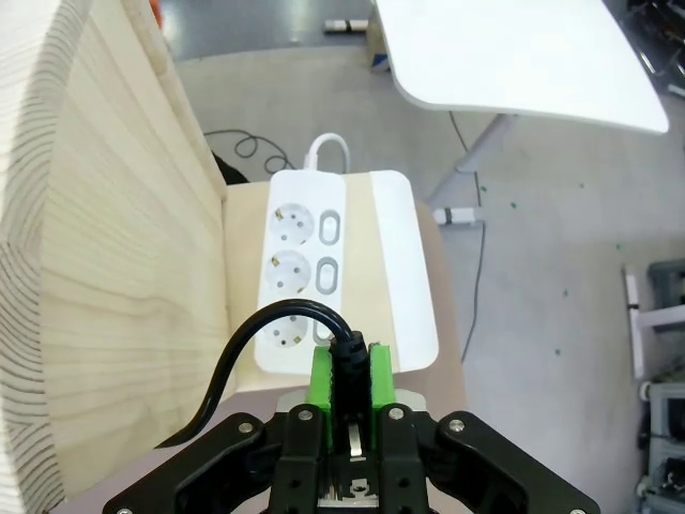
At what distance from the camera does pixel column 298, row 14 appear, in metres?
I'd estimate 1.526 metres.
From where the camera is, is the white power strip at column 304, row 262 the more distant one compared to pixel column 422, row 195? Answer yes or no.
no
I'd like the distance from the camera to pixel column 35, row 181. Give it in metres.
It's roughly 0.075 metres from the lens.
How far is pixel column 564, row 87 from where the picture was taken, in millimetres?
Maybe 527 millimetres.
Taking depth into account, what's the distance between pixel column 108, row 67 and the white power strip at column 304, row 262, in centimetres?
Looks like 22.6 centimetres.
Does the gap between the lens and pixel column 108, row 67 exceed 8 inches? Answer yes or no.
no
